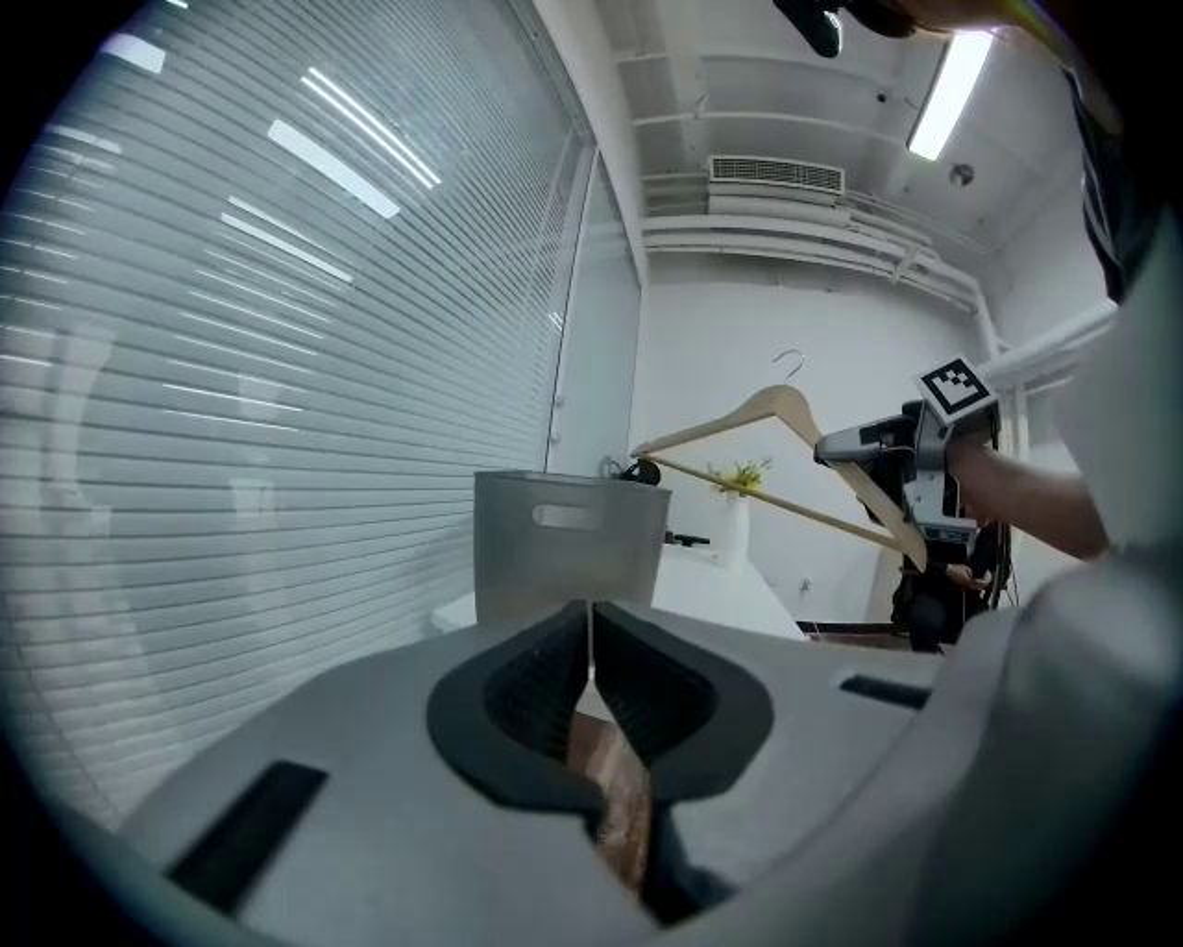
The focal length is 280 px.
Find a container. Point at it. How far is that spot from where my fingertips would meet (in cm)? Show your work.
Where the fingertips would meet: at (608, 596), depth ≈ 11.0 cm
Container: at (562, 548), depth ≈ 31.6 cm
Ahead = object depth − fingertip depth = 31.6 − 11.0 = 20.6 cm
Right of the fingertips ≈ -3.9 cm
Down from the fingertips ≈ 4.0 cm
Distance = √(ahead² + right² + down²) = √(20.6² + (-3.9)² + 4.0²) = 21.3 cm
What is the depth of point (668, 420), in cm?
198.8
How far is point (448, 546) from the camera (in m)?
0.469
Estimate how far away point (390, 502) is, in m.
0.354
